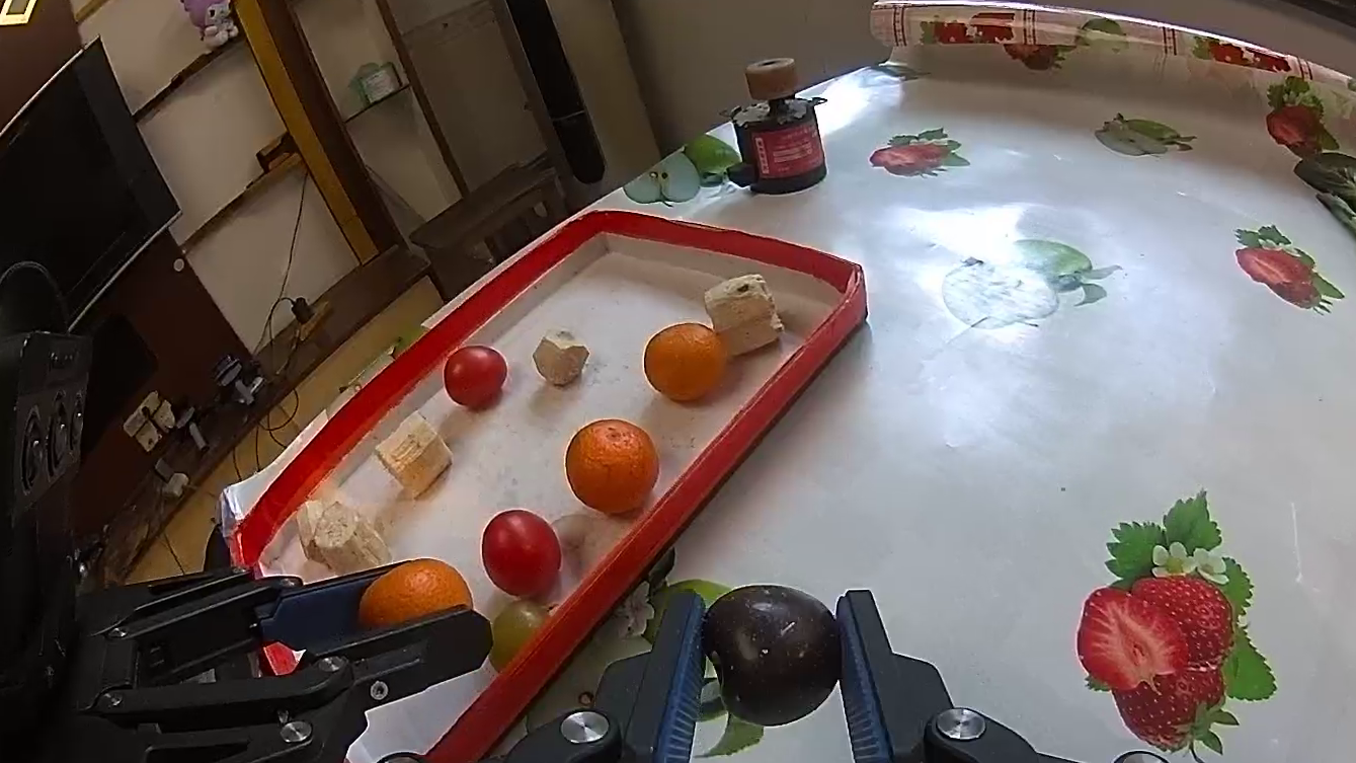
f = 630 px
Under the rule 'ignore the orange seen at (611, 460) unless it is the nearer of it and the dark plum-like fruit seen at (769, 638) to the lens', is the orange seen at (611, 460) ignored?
yes
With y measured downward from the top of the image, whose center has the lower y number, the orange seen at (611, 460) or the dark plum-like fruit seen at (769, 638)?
the orange
